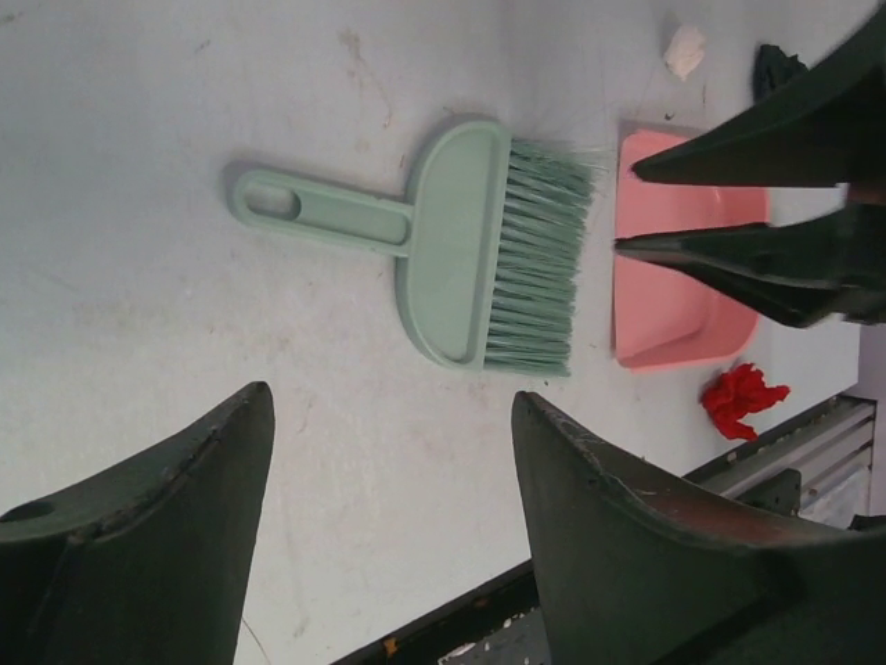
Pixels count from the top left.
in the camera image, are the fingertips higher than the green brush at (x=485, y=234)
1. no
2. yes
1. no
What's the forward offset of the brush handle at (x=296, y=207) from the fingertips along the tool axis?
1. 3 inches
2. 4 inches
2. 4 inches
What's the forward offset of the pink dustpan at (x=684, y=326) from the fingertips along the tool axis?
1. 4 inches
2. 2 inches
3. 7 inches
3. 7 inches
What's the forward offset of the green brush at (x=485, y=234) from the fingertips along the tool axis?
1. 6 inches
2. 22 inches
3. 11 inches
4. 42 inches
1. 6 inches
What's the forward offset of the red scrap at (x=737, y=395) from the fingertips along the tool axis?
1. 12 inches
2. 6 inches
2. 6 inches
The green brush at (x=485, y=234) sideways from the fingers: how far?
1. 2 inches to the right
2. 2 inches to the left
1. 2 inches to the right
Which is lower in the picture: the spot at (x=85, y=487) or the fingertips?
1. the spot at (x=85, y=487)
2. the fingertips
1. the spot at (x=85, y=487)
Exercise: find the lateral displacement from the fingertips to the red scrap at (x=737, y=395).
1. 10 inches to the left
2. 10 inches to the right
2. 10 inches to the right
